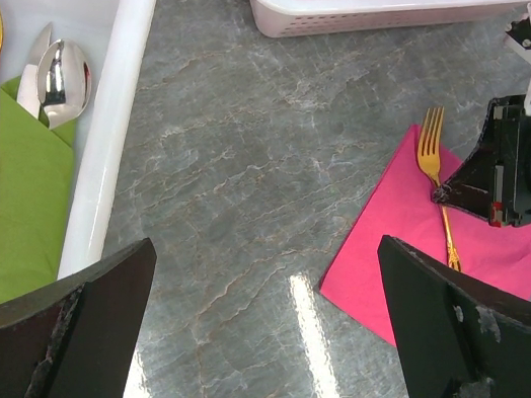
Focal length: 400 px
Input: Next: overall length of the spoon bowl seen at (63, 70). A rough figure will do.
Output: 6cm
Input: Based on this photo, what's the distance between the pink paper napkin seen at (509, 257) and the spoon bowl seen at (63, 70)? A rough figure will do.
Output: 45cm
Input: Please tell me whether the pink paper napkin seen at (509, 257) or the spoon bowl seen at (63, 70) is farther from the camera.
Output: The pink paper napkin
